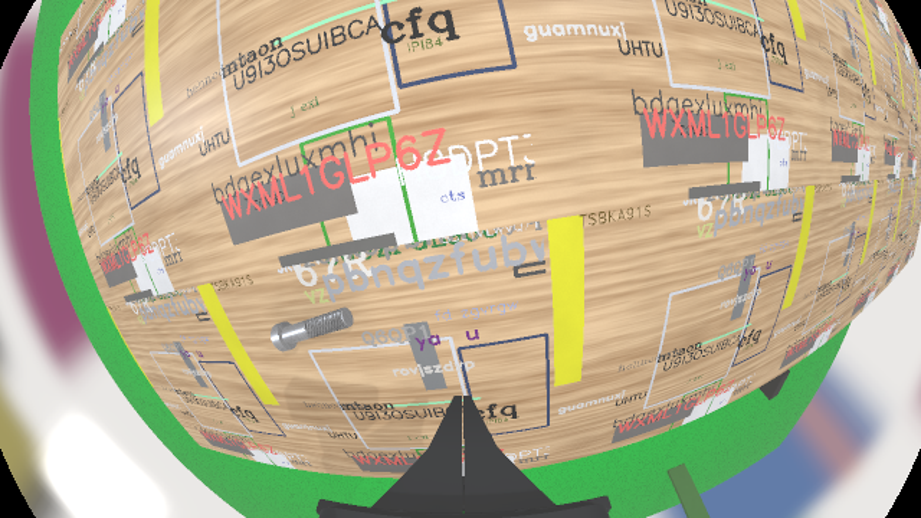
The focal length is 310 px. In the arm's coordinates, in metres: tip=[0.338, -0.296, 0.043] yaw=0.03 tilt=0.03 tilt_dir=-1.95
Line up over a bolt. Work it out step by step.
Bolt: at (310, 328)
Going straight down, the gripper lands at: (462, 338)
Offset right in the picture ≈ -0.090 m
Offset up in the picture ≈ 0.013 m
Picture right, in the arm's axes = (cos(yaw), sin(yaw)) = (cos(0.03), sin(0.03)) = (1.000, 0.030)
Picture up, in the arm's axes = (-sin(yaw), cos(yaw)) = (-0.030, 1.000)
Move = offset right × picture right + offset up × picture up = -0.090 × (1.000, 0.030) + 0.013 × (-0.030, 1.000) = (-0.090, 0.010) m
New position = tip + move = (0.338, -0.296) + (-0.090, 0.010) = (0.248, -0.286) m
Length of the move = √((-0.090)² + 0.010²) = 0.091 m
Lined up before the move (within 0.02 m)? 0.091 ≥ 0.02, so no
